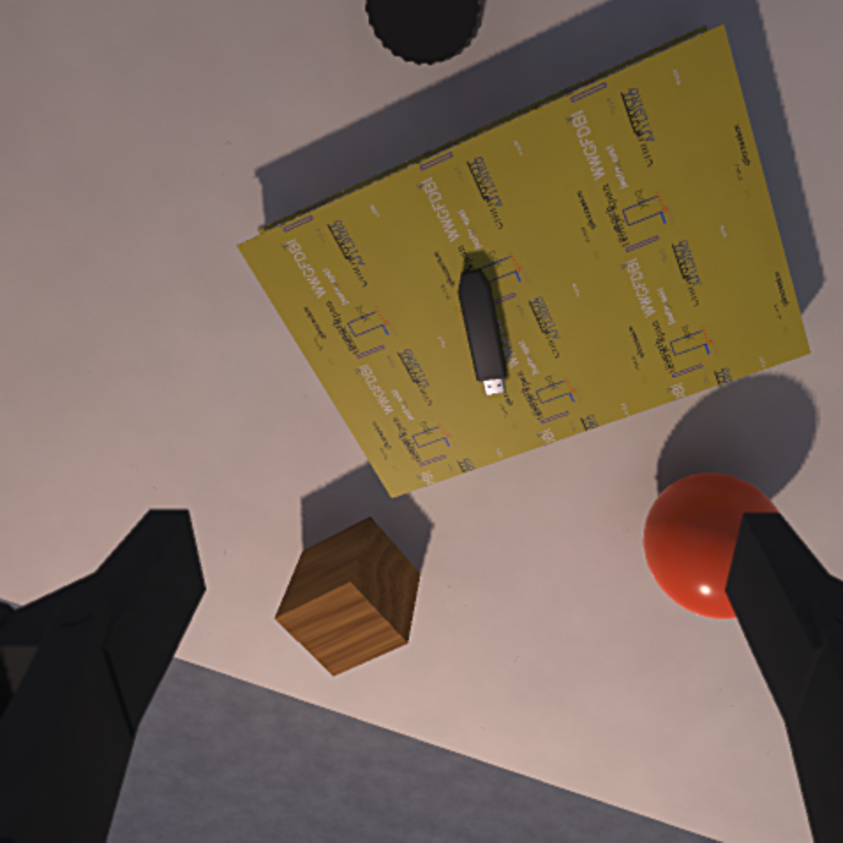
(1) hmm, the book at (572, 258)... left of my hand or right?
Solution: right
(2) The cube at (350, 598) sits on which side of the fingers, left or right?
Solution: left
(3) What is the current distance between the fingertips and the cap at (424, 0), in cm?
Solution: 15.4
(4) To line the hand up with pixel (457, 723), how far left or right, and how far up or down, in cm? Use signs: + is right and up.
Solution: (-1.2, -25.7)
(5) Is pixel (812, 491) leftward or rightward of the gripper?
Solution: right
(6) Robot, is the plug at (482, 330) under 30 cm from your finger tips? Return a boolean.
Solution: True
